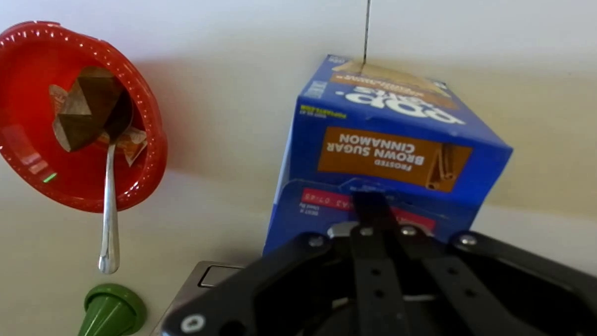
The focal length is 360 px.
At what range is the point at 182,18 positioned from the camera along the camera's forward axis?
0.280 m

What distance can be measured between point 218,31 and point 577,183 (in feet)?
0.985

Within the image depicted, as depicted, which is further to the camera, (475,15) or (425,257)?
(475,15)

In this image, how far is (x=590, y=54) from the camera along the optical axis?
0.244 metres

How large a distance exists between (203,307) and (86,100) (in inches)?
10.09

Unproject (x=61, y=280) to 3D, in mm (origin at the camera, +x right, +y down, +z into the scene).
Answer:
(-272, 130, 421)

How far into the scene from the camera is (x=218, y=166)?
32.7 cm

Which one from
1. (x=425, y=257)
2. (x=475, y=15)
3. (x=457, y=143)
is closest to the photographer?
(x=425, y=257)

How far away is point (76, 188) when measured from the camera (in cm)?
31.2

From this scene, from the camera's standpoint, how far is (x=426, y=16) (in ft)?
0.824

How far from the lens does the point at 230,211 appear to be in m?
0.344

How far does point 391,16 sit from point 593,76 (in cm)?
14.4

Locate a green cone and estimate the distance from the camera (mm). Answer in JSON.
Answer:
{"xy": [111, 315], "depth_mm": 396}

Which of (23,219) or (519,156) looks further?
(23,219)

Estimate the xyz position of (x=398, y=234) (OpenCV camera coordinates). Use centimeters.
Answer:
(3.5, 2.3, 12.5)

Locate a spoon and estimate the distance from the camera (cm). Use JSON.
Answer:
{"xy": [109, 224], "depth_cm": 29.7}

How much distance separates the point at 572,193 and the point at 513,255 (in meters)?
0.228

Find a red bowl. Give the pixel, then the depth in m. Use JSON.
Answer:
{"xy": [23, 140], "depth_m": 0.305}

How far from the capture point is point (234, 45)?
282mm

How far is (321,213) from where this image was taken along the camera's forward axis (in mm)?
169
